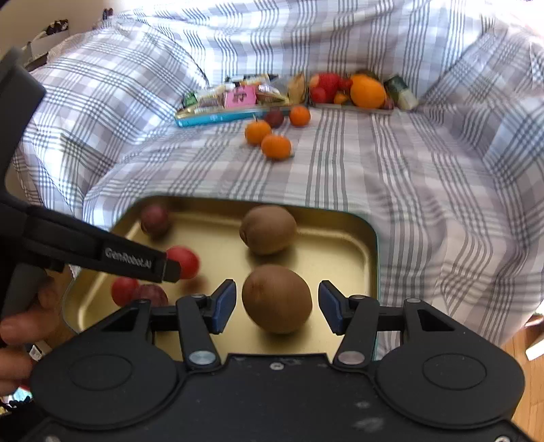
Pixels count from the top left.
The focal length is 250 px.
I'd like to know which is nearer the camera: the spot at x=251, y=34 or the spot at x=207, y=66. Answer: the spot at x=251, y=34
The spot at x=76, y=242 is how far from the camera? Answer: 8.4 centimetres
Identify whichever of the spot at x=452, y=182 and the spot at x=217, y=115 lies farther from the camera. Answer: the spot at x=217, y=115
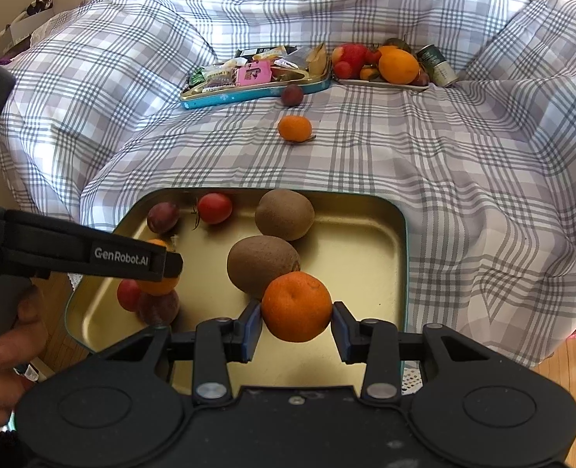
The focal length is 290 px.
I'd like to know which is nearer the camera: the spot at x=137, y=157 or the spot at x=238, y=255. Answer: the spot at x=238, y=255
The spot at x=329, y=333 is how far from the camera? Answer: 22.2 centimetres
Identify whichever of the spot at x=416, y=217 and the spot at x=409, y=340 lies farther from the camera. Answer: the spot at x=416, y=217
